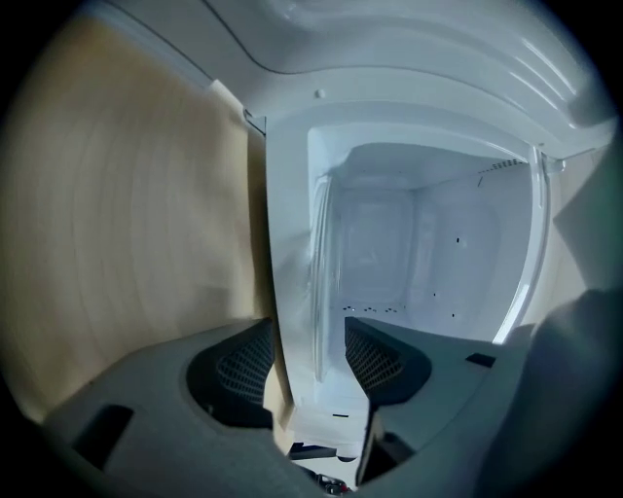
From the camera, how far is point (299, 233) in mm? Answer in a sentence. Relative to the camera, point (299, 233) sits at a depth of 86 mm.
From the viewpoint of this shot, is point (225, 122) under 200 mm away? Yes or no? Yes
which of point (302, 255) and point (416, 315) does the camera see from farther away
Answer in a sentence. Looking at point (302, 255) and point (416, 315), the one further back is point (416, 315).
